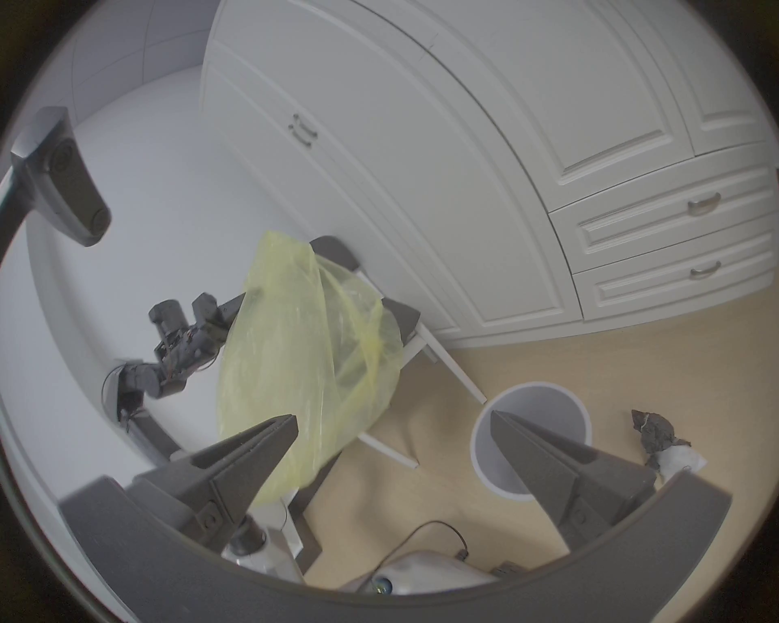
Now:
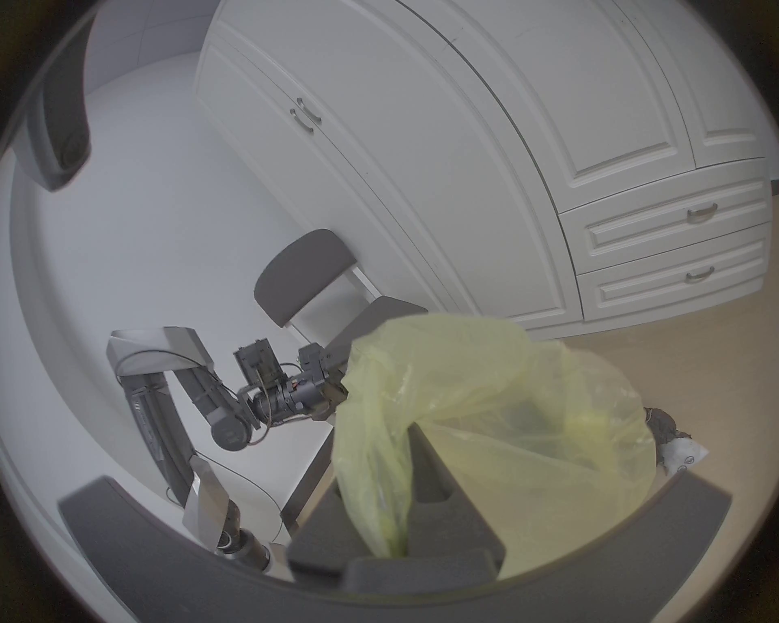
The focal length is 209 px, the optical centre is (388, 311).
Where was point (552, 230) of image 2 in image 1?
[543, 230]
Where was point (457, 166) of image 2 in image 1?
[444, 171]
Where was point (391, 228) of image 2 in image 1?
[389, 234]
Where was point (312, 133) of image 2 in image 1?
[310, 147]
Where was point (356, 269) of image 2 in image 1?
[359, 273]
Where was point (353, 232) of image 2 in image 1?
[354, 238]
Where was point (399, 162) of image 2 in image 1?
[391, 171]
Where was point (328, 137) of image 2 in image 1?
[325, 151]
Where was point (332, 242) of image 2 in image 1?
[335, 248]
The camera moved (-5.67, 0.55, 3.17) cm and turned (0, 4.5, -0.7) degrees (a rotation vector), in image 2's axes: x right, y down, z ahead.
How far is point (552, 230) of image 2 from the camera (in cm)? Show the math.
Same point in image 1: (543, 230)
Lens distortion: too large to triangulate
Estimated depth ~ 40.6 cm
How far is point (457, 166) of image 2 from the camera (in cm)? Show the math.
Same point in image 1: (444, 171)
Lens distortion: too large to triangulate
Estimated depth ~ 41.5 cm
